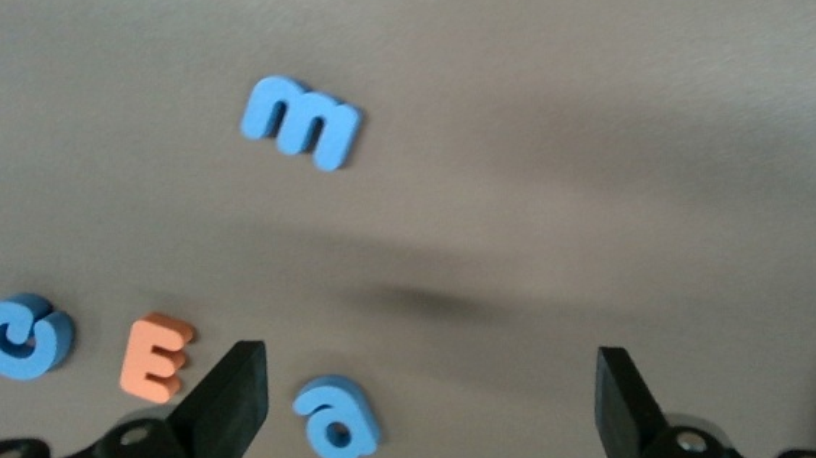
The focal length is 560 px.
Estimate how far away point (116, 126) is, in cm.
20.4
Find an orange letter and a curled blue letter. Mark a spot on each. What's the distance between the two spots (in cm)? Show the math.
Orange letter: pixel (159, 335), depth ≈ 21.0 cm
Curled blue letter: pixel (342, 429), depth ≈ 22.2 cm
Gap across the image ≈ 7.8 cm
Depth gap = 22.2 − 21.0 = 1.2 cm
Total distance = √(gap across the image² + depth gap²) = √(7.8² + 1.2²) = 7.9 cm
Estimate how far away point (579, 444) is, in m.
0.22
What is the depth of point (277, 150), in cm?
20.3
